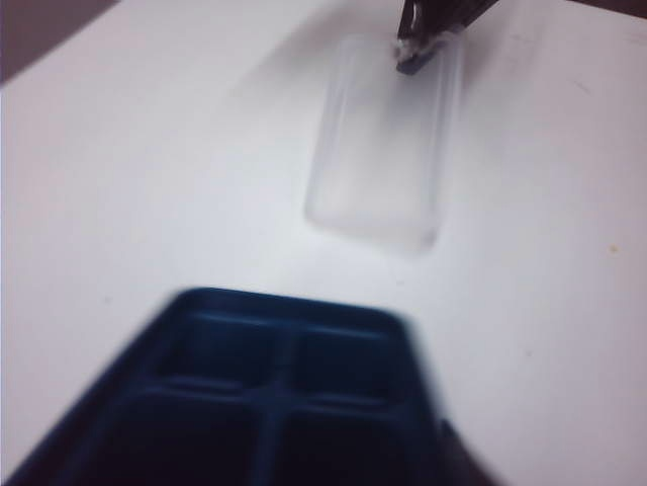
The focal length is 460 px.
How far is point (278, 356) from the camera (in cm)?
12.2
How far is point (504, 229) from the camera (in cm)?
22.1
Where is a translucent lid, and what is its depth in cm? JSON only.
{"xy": [380, 154], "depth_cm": 24.9}
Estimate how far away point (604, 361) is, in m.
0.178
